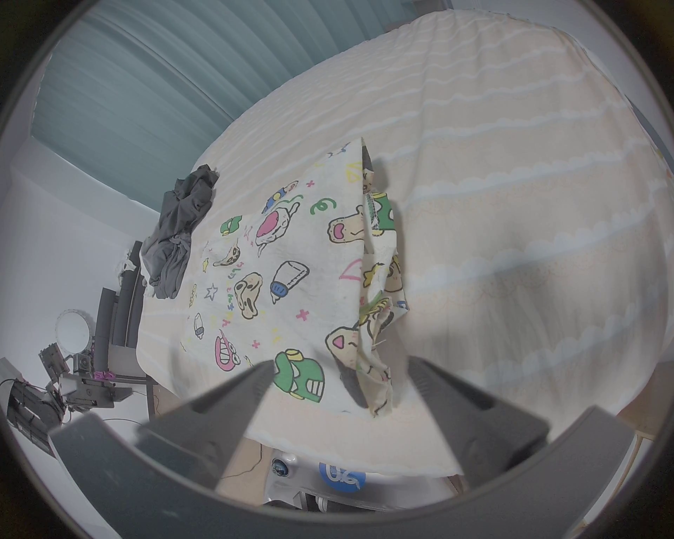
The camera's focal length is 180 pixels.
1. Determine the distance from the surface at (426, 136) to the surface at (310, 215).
Roughly 16.7 centimetres.
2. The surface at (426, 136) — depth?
Roughly 16.7 centimetres.
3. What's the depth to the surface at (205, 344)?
Roughly 18.9 centimetres.
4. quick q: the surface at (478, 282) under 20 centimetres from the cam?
Yes.
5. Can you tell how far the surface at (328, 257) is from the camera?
Roughly 13.0 centimetres.
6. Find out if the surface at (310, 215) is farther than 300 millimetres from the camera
No.
